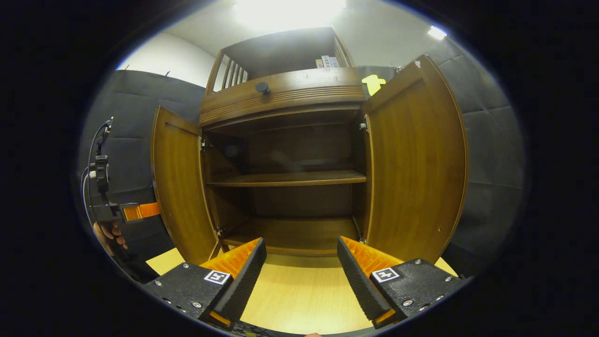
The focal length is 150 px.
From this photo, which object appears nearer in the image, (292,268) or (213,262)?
(213,262)

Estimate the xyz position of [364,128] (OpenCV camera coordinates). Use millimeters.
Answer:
(175, -135, 369)

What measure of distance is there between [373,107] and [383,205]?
10.20 inches

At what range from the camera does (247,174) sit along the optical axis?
0.75m

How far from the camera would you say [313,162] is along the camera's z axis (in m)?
0.76

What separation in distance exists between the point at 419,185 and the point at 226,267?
254mm

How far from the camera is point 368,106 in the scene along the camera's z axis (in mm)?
315

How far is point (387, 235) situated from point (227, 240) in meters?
0.56

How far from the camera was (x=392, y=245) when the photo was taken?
9.27 inches

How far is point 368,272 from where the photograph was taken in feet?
0.24

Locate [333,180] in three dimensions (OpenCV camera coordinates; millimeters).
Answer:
(89, 25, 396)

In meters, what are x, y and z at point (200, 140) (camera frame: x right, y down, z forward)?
(-0.350, -0.126, 0.437)

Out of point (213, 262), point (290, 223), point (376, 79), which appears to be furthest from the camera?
point (376, 79)

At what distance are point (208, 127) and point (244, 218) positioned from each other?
20.92 inches

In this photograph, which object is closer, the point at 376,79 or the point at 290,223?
the point at 290,223

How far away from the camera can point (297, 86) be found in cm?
37.0

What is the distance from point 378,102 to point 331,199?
0.61m

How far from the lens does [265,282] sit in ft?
1.19

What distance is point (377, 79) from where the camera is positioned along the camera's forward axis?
91.5 cm

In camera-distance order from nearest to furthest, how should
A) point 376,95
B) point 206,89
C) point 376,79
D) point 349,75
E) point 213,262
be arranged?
point 213,262 → point 376,95 → point 349,75 → point 206,89 → point 376,79

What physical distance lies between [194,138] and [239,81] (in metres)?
0.56

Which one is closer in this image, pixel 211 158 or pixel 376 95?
pixel 376 95

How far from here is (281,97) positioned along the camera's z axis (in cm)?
37.9
